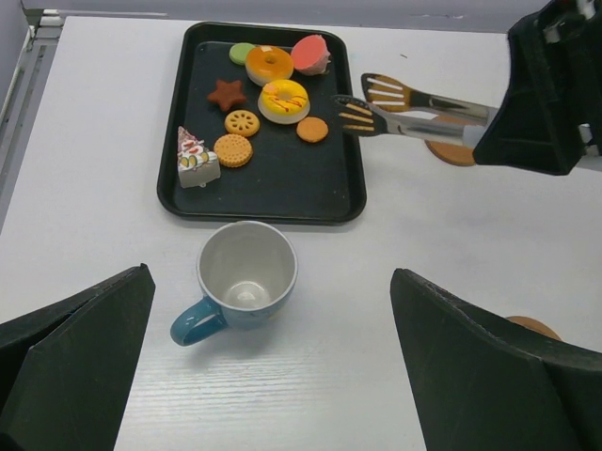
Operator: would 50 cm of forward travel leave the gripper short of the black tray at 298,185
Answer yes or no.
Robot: No.
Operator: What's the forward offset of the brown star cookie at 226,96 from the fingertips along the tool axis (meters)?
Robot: 0.400 m along the approach axis.
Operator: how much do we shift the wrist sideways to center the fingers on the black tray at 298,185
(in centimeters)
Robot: My estimate is 1.7 cm to the right.
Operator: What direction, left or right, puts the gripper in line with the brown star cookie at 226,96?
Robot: Left, I think.
